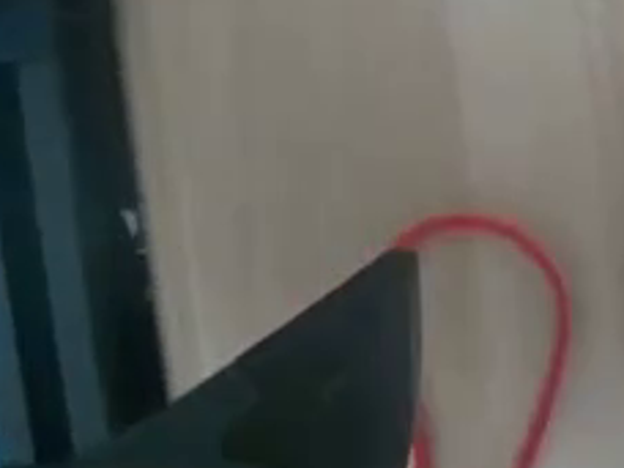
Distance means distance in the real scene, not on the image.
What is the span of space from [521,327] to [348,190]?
0.104ft

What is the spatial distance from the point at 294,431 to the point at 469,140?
0.220 ft

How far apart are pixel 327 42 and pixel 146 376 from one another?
0.185ft

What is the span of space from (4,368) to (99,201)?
0.090 feet

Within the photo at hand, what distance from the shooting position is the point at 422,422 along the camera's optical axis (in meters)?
0.13

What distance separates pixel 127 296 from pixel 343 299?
0.06m

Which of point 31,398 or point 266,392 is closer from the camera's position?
point 266,392

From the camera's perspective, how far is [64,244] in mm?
136

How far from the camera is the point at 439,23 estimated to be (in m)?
0.12

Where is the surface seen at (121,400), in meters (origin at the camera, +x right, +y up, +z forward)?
(-0.027, -0.024, 0.140)

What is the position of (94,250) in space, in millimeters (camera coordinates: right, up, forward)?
(-30, -2, 136)

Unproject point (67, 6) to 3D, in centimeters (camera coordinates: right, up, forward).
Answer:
(-3.3, 3.2, 13.1)

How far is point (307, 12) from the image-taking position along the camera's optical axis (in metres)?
0.13

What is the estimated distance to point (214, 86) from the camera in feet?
0.44

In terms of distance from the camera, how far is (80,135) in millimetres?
134

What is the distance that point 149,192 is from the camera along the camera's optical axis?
0.453 ft

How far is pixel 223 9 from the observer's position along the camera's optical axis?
13.1 centimetres

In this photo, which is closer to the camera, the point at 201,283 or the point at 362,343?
the point at 362,343

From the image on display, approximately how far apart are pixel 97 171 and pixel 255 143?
0.02 meters

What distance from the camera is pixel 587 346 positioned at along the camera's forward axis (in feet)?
0.41

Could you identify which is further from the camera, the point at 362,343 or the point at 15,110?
the point at 15,110
